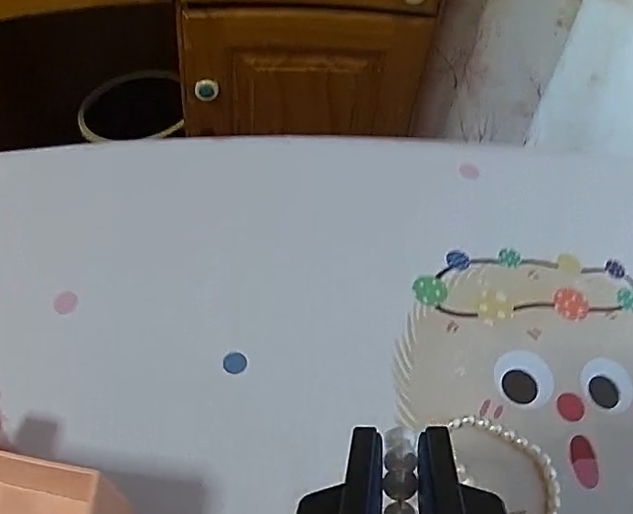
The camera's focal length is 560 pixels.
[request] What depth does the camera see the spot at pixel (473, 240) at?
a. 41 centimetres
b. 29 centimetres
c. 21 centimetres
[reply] b.
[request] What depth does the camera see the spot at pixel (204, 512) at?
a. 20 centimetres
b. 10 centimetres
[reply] a.
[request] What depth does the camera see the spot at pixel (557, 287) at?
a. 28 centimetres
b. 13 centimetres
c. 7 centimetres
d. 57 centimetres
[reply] a.
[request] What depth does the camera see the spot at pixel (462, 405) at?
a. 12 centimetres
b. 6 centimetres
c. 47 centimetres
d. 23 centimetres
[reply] d.
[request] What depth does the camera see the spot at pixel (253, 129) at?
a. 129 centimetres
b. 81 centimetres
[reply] b.
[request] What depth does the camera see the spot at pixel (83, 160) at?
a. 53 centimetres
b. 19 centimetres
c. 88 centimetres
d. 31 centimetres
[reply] d.
